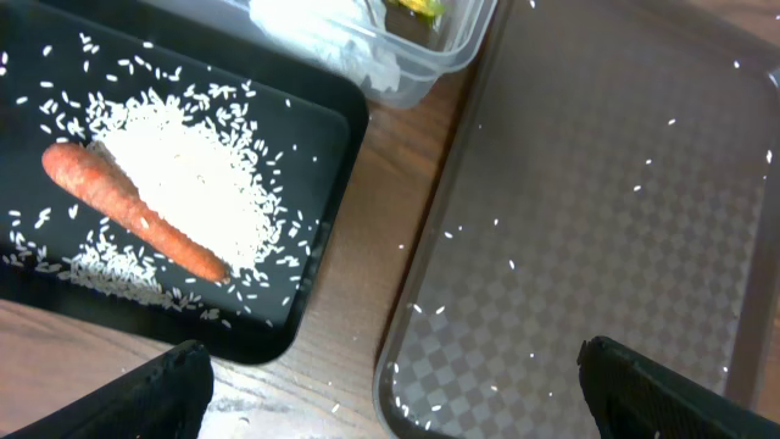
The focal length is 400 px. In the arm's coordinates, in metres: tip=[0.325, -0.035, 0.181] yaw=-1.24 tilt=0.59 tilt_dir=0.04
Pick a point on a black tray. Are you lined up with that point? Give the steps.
Black tray: at (318, 123)
Where the gripper would land: (339, 295)
Offset right in the picture ≈ -0.019 m
Offset up in the picture ≈ 0.123 m
Picture right, in the arm's axes = (cos(yaw), sin(yaw)) = (cos(-1.24), sin(-1.24)) = (0.325, -0.946)
Picture up, in the arm's axes = (-sin(yaw), cos(yaw)) = (0.946, 0.325)
Move = offset right × picture right + offset up × picture up = -0.019 × (0.325, -0.946) + 0.123 × (0.946, 0.325) = (0.110, 0.058) m
Target = tip + move = (0.325, -0.035) + (0.110, 0.058) = (0.435, 0.023) m
Length of the move = √(0.110² + 0.058²) = 0.124 m
Lined up (within 0.02 m)? 0.124 ≥ 0.02, so no
